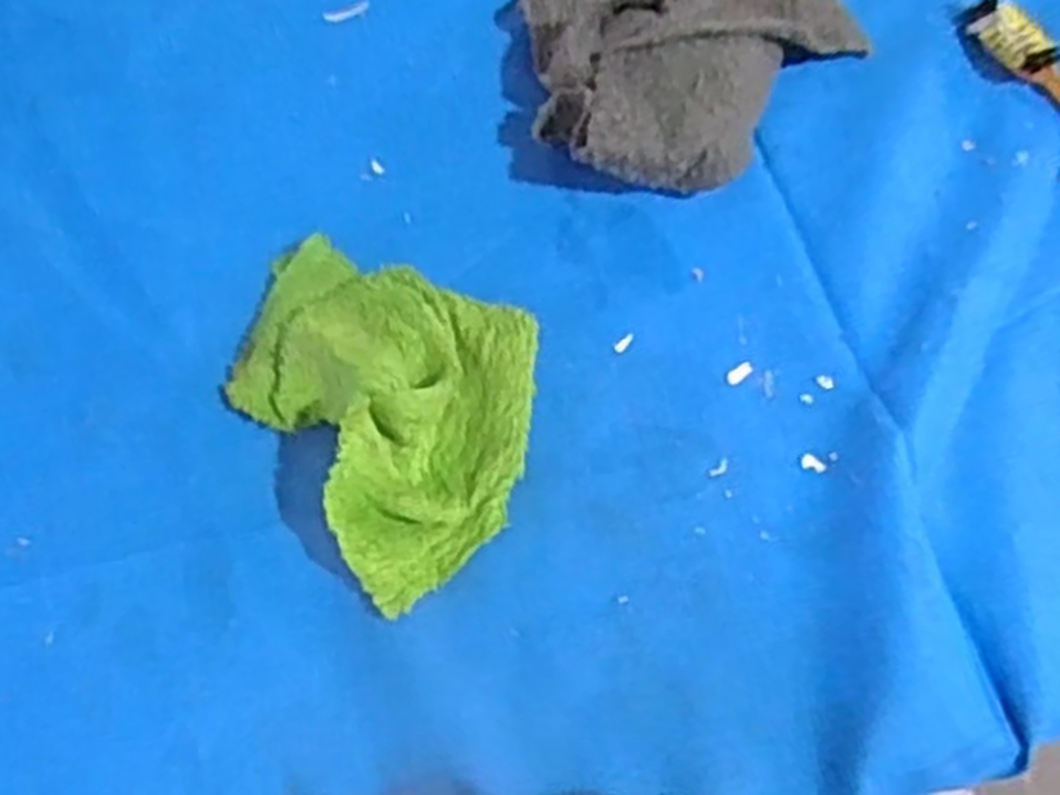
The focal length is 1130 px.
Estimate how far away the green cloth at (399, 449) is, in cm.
32.8
